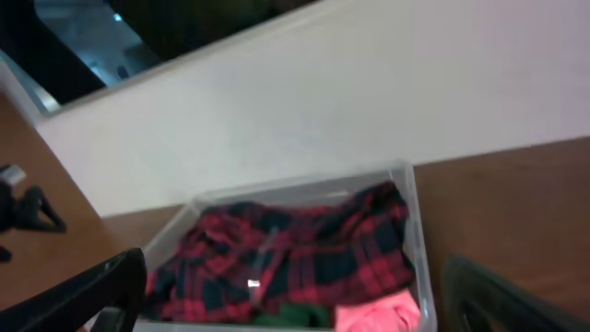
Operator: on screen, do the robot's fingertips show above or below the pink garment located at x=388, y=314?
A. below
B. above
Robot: B.
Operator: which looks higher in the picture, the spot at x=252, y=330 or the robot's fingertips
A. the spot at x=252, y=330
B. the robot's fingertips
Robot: B.
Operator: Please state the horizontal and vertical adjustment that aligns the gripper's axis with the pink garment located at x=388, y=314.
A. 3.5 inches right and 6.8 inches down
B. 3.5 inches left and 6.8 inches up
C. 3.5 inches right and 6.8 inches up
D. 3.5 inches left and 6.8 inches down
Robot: A.
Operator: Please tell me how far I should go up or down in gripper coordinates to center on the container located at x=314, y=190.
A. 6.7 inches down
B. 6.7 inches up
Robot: A.
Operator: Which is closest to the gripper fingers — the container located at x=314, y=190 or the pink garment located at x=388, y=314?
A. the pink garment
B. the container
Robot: A.
